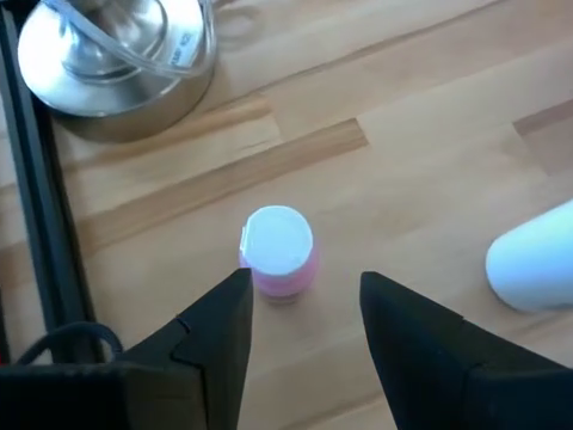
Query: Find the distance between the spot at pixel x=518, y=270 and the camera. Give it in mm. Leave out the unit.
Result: 205
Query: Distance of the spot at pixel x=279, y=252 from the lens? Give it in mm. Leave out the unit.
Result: 140
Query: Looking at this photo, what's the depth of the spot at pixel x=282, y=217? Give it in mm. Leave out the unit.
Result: 144
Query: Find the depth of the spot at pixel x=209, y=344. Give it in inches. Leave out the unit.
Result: 2.6
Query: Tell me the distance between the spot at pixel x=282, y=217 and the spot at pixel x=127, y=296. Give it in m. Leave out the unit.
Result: 0.141
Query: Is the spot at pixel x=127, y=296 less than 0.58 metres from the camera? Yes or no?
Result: Yes
